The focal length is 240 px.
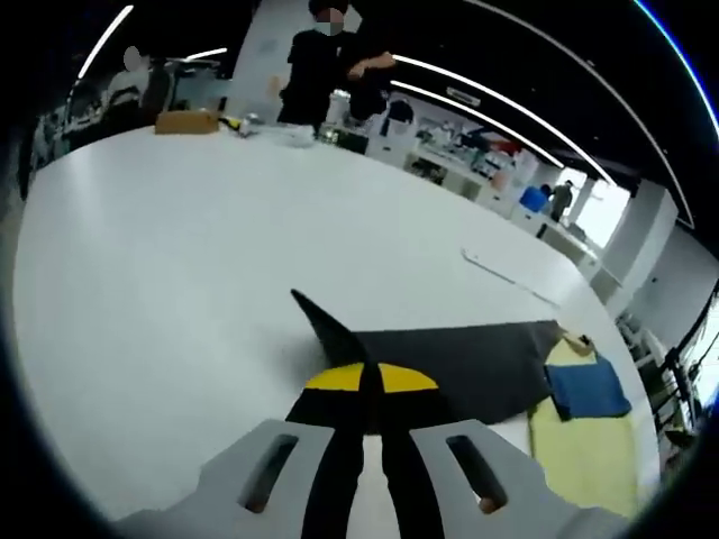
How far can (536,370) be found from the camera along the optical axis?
0.230 metres

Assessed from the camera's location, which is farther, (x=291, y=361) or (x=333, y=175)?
(x=333, y=175)

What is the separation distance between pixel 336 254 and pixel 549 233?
145.18 inches

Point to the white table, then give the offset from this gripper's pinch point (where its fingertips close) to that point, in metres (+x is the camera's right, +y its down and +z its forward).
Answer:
[202, 258], offset (-0.196, -0.059, 0.109)

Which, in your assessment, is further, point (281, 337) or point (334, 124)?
point (334, 124)

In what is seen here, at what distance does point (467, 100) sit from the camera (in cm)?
422.3

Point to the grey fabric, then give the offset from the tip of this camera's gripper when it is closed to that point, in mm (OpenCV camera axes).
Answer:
[448, 359], offset (84, 46, 98)

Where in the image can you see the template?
(591,449)

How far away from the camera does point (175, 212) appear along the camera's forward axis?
0.928 ft

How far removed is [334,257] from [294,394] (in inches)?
7.79

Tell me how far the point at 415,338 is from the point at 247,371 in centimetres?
16.2

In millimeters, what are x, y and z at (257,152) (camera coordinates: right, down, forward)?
(-375, -381, 671)

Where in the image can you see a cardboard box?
(187, 121)

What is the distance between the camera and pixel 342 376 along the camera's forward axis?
0.098m

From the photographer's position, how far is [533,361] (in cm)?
24.6

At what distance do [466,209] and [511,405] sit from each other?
737 millimetres

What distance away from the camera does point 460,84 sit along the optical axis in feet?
12.698

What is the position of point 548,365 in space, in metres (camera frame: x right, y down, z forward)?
(0.259, 0.144, 0.249)

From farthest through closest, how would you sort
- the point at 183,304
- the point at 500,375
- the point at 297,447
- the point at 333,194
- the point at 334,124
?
the point at 334,124, the point at 333,194, the point at 500,375, the point at 183,304, the point at 297,447

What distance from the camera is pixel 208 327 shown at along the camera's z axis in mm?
170

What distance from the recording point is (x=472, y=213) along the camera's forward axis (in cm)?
76.9
